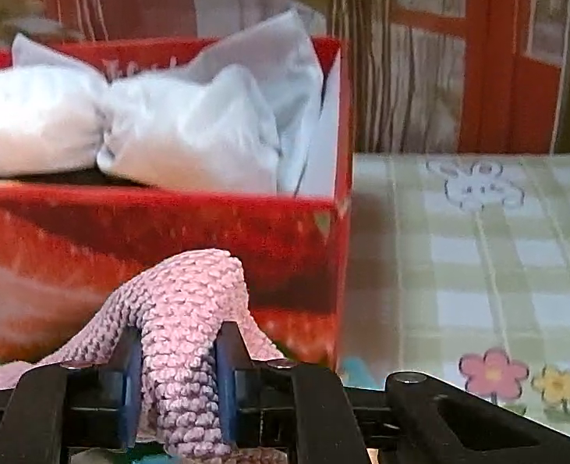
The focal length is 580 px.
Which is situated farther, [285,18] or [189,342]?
[285,18]

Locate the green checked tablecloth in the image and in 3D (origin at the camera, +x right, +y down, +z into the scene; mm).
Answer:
(557,280), at (190, 35, 371)

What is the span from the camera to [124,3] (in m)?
0.58

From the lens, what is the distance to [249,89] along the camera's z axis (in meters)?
0.37

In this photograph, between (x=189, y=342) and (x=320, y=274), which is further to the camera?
(x=320, y=274)

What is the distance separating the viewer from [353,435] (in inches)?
2.97

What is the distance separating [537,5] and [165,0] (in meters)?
0.38

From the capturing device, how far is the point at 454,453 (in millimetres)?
71

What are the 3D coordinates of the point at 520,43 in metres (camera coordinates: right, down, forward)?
(0.237, -0.178, 0.517)

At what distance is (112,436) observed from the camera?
87 millimetres

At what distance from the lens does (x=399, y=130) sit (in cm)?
59.3

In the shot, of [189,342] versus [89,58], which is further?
[89,58]

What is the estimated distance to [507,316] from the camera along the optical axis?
1.138 ft

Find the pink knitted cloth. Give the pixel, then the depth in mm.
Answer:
[186, 341], 125 mm

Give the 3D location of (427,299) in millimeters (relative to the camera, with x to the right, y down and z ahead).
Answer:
(93, 43, 366)

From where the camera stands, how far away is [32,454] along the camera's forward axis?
0.06 metres

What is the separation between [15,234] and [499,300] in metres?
0.29

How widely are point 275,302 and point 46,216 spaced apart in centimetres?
11.0

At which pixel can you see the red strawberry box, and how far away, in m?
(81, 249), 0.253 m

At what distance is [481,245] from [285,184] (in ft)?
0.52
